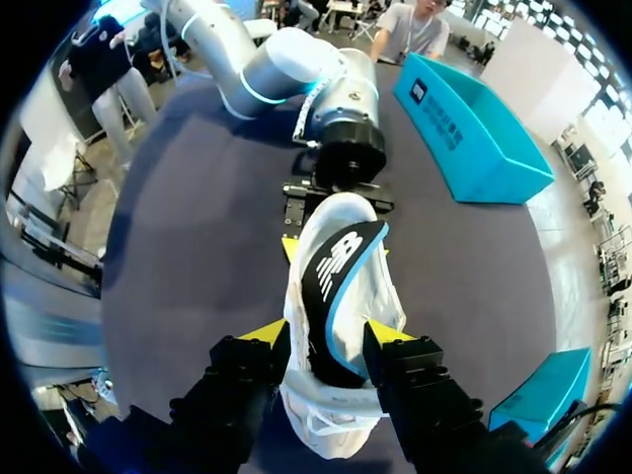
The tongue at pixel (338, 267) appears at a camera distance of 13.7 centimetres.
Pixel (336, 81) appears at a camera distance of 24.3 centimetres.
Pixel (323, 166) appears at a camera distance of 22.1 centimetres.
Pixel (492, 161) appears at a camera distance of 22.4 centimetres.
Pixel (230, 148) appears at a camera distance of 33.1 centimetres.
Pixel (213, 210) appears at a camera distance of 28.4 centimetres.
